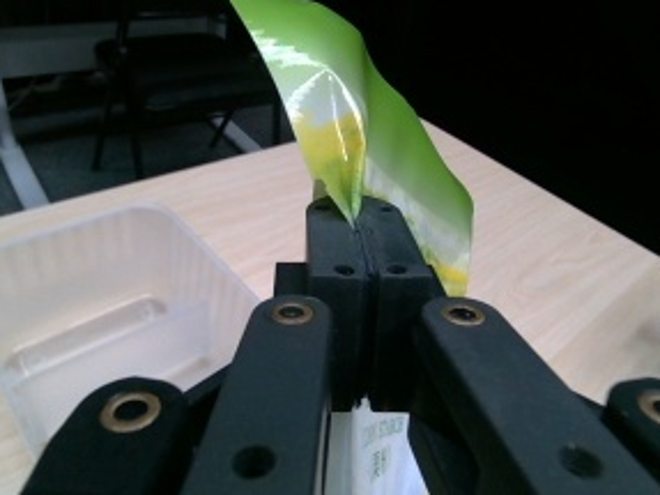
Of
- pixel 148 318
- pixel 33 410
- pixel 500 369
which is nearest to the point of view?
pixel 500 369

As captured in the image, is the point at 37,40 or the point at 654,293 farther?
the point at 37,40

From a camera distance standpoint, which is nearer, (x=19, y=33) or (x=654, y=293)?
(x=654, y=293)

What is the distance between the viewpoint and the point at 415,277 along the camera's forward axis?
0.083 m

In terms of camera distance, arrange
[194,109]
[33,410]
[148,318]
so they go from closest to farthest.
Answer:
1. [33,410]
2. [148,318]
3. [194,109]

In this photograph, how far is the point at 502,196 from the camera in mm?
663

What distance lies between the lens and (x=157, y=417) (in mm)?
58

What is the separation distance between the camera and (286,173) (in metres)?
0.616

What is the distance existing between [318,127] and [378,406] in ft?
0.187

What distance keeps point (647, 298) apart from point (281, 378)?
604 millimetres

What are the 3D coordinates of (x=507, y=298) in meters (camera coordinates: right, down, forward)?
(0.178, 0.051, 0.508)

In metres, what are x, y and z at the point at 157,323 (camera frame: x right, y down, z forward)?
(-0.116, 0.051, 0.332)

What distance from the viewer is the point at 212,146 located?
1817mm

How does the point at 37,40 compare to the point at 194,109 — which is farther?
the point at 37,40

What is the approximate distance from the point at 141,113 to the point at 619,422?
129.1cm

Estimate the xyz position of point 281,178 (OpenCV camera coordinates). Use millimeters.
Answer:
(-59, -84, 605)

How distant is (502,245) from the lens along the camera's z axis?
0.577m

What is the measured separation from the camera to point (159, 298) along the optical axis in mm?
419

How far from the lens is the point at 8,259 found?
1.067 feet

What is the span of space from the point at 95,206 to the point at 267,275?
0.199 metres

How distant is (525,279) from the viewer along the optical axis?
1.757 ft

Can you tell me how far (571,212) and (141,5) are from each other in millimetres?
977

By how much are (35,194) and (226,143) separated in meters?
0.668
